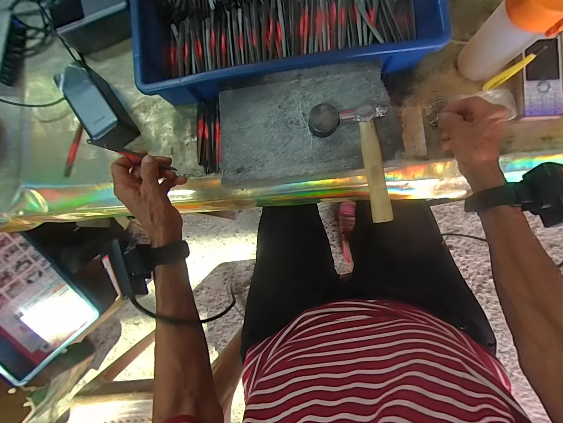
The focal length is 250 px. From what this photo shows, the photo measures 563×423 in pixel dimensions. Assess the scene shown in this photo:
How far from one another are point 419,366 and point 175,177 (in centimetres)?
34.9

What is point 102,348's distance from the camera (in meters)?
0.901

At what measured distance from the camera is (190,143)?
16.07 inches

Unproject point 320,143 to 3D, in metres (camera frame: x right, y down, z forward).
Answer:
(0.053, -0.092, 0.334)

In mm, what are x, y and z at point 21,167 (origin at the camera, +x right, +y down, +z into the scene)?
(-447, -75, 424)

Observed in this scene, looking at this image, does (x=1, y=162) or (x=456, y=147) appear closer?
(x=456, y=147)

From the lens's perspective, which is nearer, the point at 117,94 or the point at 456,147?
the point at 456,147

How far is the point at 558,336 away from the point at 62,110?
74.6 centimetres

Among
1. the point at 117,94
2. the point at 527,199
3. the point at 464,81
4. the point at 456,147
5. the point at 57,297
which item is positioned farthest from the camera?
the point at 57,297

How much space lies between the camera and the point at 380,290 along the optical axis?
0.413 metres

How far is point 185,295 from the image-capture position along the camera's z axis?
31.1 cm

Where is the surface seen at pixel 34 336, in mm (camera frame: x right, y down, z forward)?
(-764, 386, 762)

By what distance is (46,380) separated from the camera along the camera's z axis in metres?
0.748

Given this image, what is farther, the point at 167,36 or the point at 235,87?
the point at 167,36

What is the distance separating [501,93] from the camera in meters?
0.360

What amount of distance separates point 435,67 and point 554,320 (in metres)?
0.360

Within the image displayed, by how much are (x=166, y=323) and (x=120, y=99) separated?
39.0 cm

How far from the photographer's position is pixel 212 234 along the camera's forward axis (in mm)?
928

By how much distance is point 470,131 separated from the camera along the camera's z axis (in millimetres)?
310

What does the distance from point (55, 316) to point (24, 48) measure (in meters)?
0.767

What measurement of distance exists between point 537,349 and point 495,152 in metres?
0.212

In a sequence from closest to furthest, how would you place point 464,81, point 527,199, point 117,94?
point 527,199 → point 464,81 → point 117,94

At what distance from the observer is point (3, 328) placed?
2.367 ft
